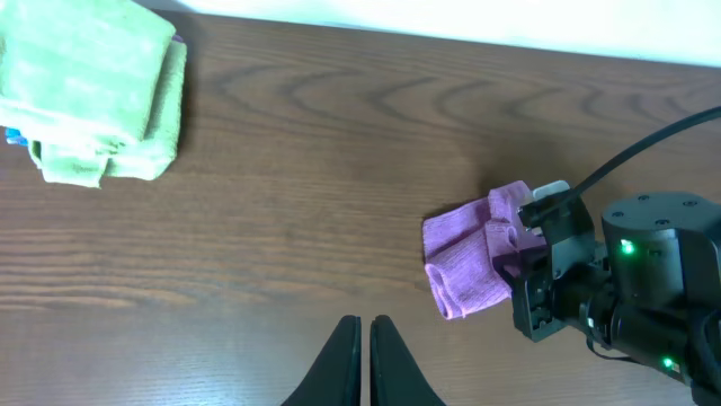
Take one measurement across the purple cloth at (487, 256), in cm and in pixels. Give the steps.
Actual size: about 12.2 cm
Endpoints: (466, 204), (504, 299)
Size in pixels = sqrt((504 - 466)^2 + (299 - 204)^2) = 102 px
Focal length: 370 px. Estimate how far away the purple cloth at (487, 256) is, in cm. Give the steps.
Depth = focal length * actual size / size in pixels = 370 * 12.2 / 102 = 44.3 cm
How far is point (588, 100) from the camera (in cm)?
56.0
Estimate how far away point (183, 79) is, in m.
0.39
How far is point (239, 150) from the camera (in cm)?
43.1
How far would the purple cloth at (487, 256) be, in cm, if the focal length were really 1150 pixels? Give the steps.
Depth = focal length * actual size / size in pixels = 1150 * 12.2 / 102 = 137.5 cm
